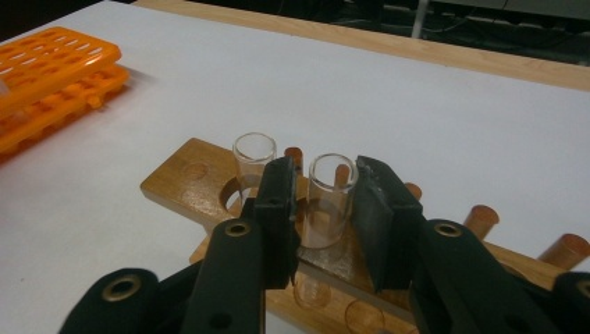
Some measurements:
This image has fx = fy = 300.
the point at (344, 109) range from camera ... 0.295 metres
front-most of the point at (123, 221), the point at (505, 103) ... the point at (123, 221)
estimated 3D distance, the point at (181, 35) to the point at (344, 109) ... 0.284 metres
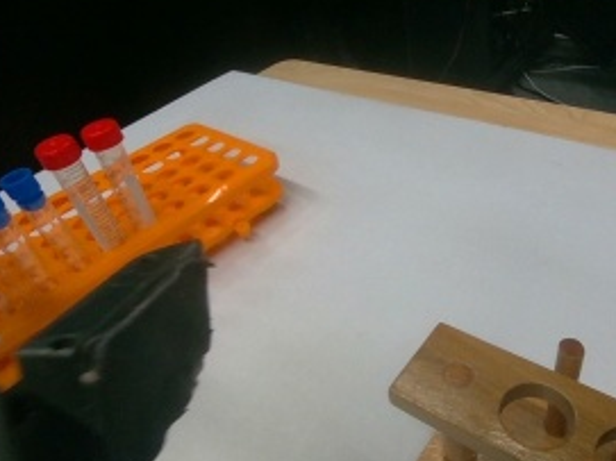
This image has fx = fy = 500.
the point at (105, 334) range from camera ... 0.065 metres
front-most of the point at (387, 339), the point at (385, 262) ... the point at (387, 339)
estimated 3D distance, the point at (105, 334) to the point at (605, 114) ... 0.516 metres
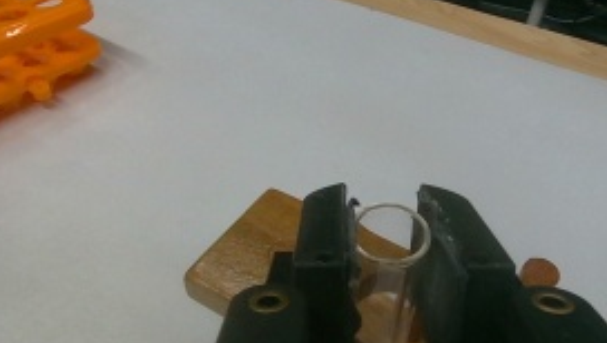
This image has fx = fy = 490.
the point at (349, 47) range from camera ... 0.359 metres
front-most of the point at (454, 63), the point at (588, 188) ... the point at (588, 188)
estimated 3D distance, the point at (559, 96) to the point at (155, 259) ... 0.269 metres
